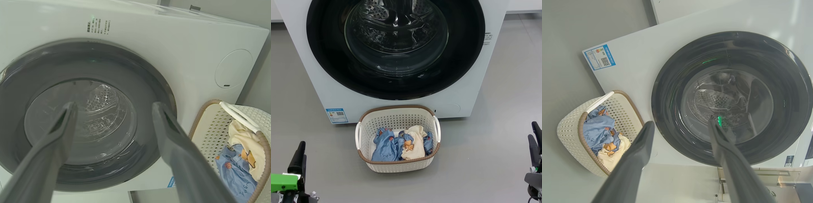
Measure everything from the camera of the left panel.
- the spot at pixel x=21, y=173/the spot at pixel x=226, y=156 closer to camera: the spot at pixel x=21, y=173
- the white washing machine at x=170, y=48 z-depth: 44.2 centimeters
- the spot at pixel x=120, y=51 distance from viewpoint: 37.0 centimeters
- the spot at pixel x=131, y=175 depth (from camera): 59.2 centimeters
- lens-to-spot at pixel x=61, y=100 distance: 45.5 centimeters
- the clothes at x=238, y=161 depth estimate: 49.6 centimeters
